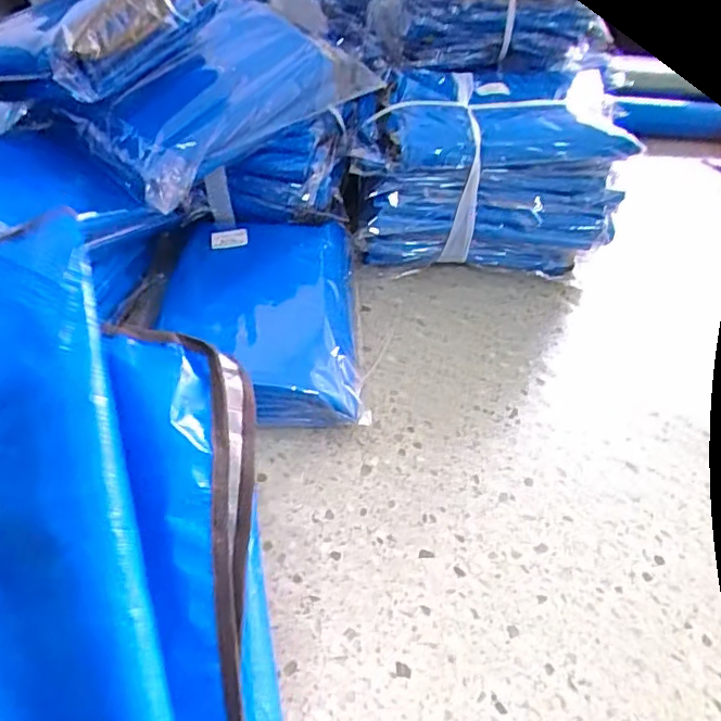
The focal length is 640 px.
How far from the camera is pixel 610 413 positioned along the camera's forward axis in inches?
25.89

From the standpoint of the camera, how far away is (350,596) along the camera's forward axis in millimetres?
481

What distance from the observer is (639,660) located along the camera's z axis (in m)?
0.463

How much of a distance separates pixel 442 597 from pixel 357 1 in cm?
67.1

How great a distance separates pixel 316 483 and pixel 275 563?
0.083 m

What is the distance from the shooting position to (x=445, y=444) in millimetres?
599

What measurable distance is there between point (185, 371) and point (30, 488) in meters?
0.137

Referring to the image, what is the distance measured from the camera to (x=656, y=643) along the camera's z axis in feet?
1.547

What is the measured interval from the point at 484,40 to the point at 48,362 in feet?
2.306

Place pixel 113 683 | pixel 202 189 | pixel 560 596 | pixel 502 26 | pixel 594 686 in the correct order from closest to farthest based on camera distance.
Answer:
pixel 113 683, pixel 594 686, pixel 560 596, pixel 202 189, pixel 502 26

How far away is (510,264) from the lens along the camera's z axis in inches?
31.78

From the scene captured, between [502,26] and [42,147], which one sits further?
[502,26]

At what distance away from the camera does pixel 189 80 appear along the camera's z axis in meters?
0.651

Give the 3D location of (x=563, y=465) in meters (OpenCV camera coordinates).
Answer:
(0.187, 0.097, 0.592)

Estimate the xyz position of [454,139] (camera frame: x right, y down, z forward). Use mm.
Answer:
(105, -247, 717)

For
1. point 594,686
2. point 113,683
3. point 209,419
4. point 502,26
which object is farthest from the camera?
point 502,26

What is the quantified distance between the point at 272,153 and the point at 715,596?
1.930 ft

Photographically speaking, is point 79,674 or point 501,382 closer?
point 79,674

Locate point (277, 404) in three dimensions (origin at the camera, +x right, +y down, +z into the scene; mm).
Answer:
(-76, 40, 587)

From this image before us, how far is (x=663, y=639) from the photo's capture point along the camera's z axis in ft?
1.555

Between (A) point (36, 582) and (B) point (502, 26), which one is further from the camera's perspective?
(B) point (502, 26)

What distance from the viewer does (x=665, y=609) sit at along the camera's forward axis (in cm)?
49.3

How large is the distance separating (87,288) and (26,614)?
164mm
